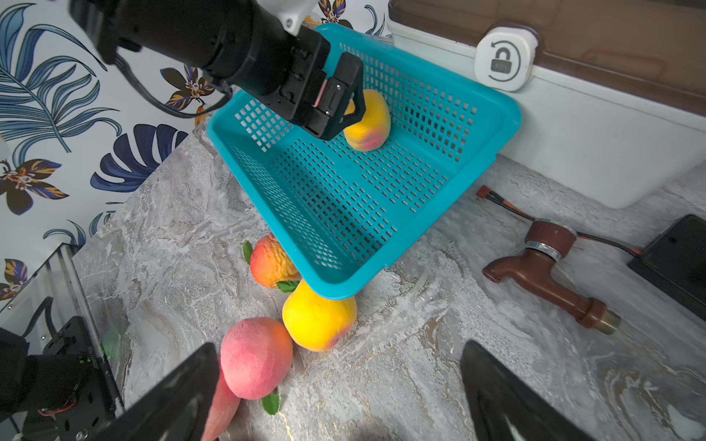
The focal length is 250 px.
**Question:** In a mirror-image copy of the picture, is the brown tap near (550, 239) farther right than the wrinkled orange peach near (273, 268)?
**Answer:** no

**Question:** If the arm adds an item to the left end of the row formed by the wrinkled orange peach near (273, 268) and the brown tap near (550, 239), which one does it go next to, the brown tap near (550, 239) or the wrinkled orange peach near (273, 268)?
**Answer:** the wrinkled orange peach

